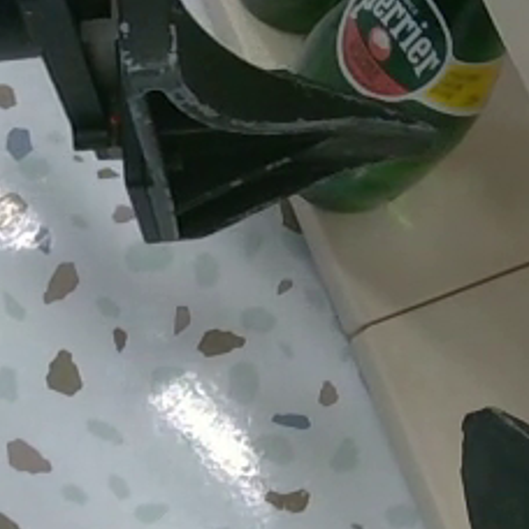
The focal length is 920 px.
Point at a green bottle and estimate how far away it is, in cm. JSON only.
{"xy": [409, 40], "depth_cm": 27.0}
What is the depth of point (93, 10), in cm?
21.7
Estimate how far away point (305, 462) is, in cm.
39.5
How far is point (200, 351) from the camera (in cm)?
40.1
